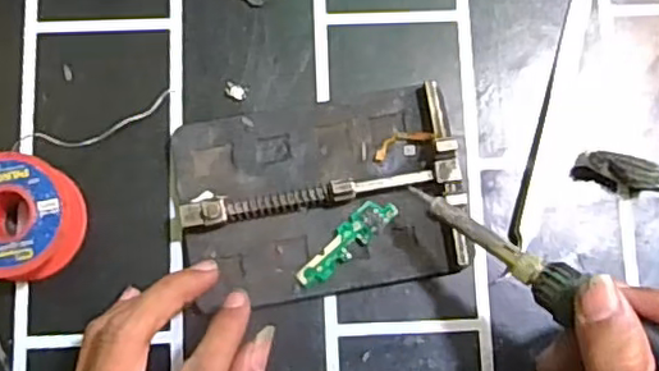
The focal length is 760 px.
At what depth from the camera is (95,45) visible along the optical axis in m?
0.37

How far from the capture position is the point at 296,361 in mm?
340

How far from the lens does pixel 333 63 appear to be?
0.37 m

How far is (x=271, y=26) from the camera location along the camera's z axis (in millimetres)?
372

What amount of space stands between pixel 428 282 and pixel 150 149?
0.14 metres

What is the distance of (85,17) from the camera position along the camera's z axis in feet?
1.21

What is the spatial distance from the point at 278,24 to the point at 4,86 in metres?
0.14

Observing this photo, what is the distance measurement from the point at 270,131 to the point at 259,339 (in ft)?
0.33

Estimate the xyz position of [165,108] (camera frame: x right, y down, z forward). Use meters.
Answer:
(-0.078, -0.037, 0.361)

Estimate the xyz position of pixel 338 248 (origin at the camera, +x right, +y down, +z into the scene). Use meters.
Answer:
(0.004, 0.029, 0.342)

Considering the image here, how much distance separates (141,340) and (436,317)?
0.14 metres

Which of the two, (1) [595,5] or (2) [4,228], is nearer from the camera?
(2) [4,228]

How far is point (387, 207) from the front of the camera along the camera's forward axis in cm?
34.5

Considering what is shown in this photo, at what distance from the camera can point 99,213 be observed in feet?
1.16

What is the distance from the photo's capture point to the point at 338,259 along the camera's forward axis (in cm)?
34.2

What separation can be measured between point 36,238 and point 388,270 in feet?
0.51

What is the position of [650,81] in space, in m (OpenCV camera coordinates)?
(0.156, -0.051, 0.370)

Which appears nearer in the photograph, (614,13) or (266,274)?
(266,274)

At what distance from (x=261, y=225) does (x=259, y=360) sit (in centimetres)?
6.7

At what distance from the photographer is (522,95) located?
1.202 feet
